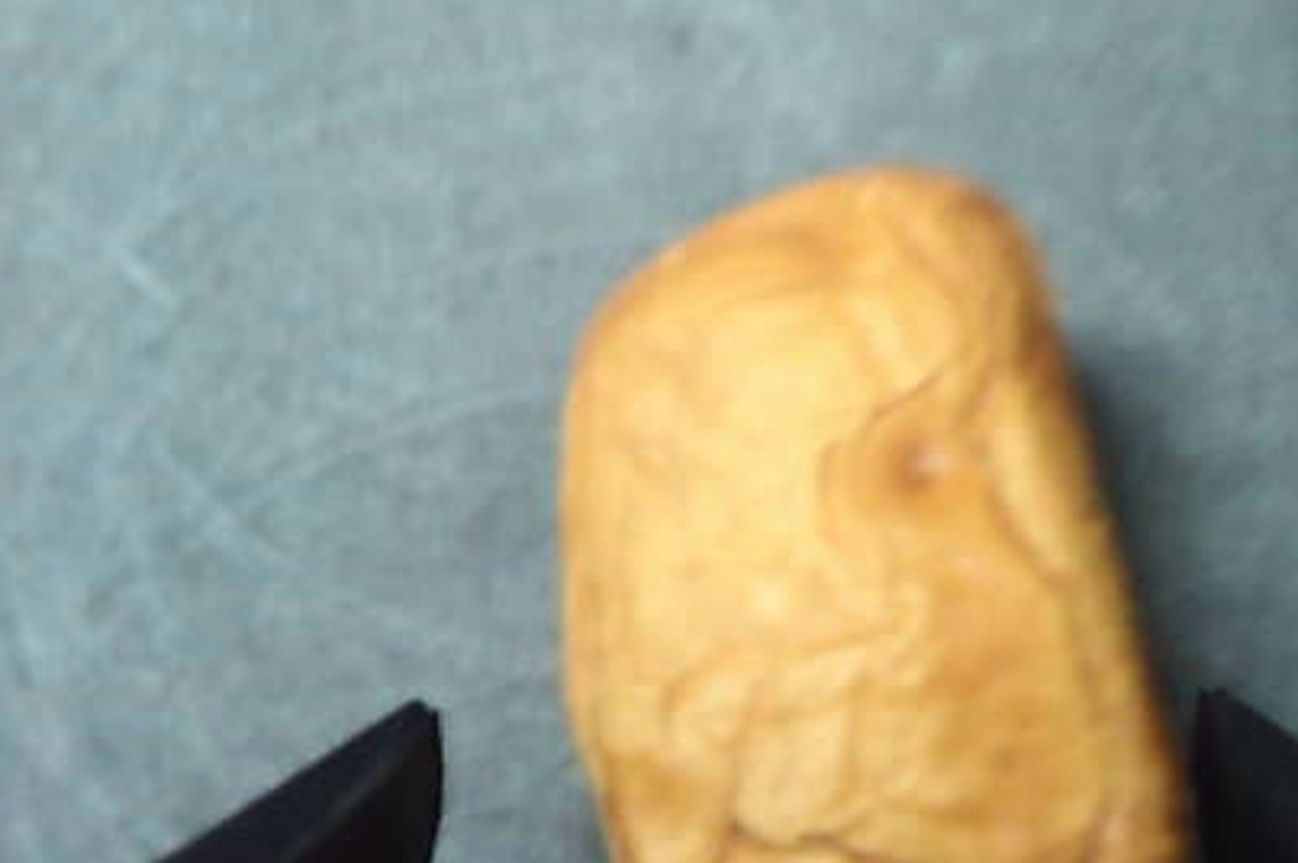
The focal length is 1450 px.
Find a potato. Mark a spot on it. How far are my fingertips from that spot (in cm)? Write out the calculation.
Where the fingertips would meet: at (826, 746), depth ≈ 12.3 cm
Potato: at (871, 697), depth ≈ 10.5 cm
Forward = object depth - fingertip depth = 10.5 - 12.3 = -1.8 cm
Right of the fingertips ≈ 0.3 cm
Down from the fingertips ≈ -0.8 cm
Distance = √(forward² + right² + down²) = √((-1.8)² + 0.3² + (-0.8)²) = 2.0 cm
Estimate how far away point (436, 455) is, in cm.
16.0
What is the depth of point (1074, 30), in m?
0.174
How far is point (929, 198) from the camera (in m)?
0.123
